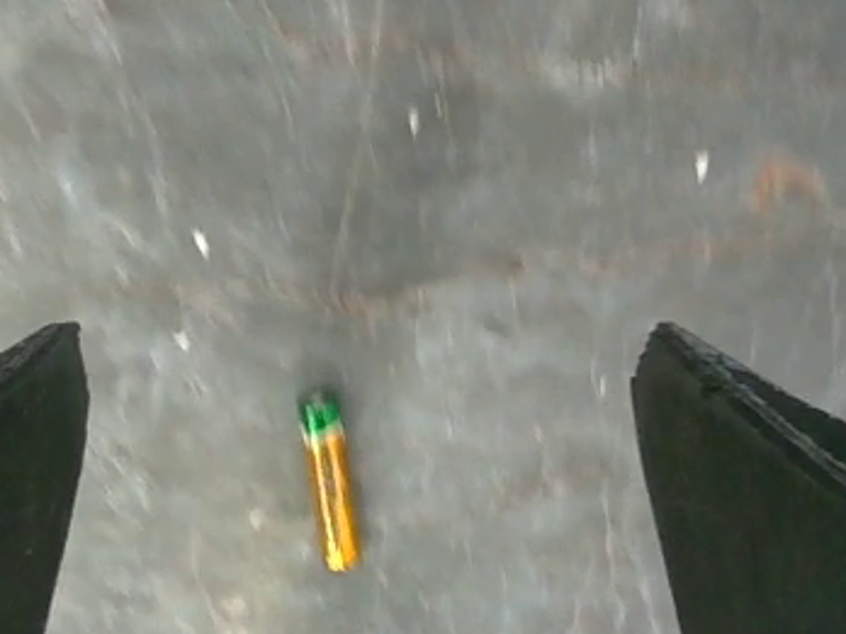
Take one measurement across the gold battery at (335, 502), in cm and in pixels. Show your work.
Real size ≈ 4.6 cm
Edges: (316, 391), (347, 570)
Size in pixels = √((347 - 316)² + (570 - 391)²) = 182 px
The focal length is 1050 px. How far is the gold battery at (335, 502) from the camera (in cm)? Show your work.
Distance from the camera = focal length × real size / size in pixels = 1050 × 4.6 / 182 = 26.5 cm
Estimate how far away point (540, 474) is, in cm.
26.8
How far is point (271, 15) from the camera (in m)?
0.241
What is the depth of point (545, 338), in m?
0.262
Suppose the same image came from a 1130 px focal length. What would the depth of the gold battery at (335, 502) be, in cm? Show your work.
Distance from the camera = focal length × real size / size in pixels = 1130 × 4.6 / 182 = 28.6 cm
